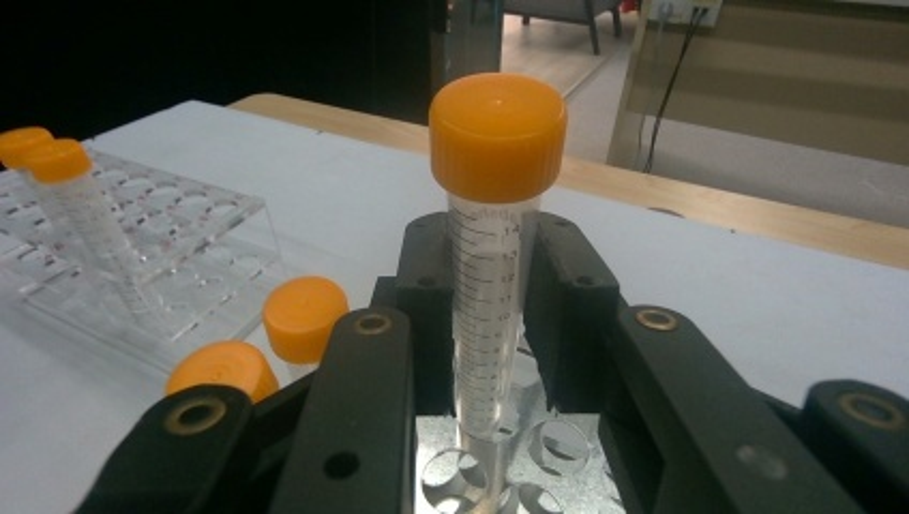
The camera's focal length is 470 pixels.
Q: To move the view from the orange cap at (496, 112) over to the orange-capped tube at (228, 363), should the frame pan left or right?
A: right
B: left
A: B
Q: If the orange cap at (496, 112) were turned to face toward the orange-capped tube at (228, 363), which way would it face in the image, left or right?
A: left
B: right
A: A
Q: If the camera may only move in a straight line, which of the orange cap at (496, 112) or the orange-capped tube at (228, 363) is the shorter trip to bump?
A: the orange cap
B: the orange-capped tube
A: A
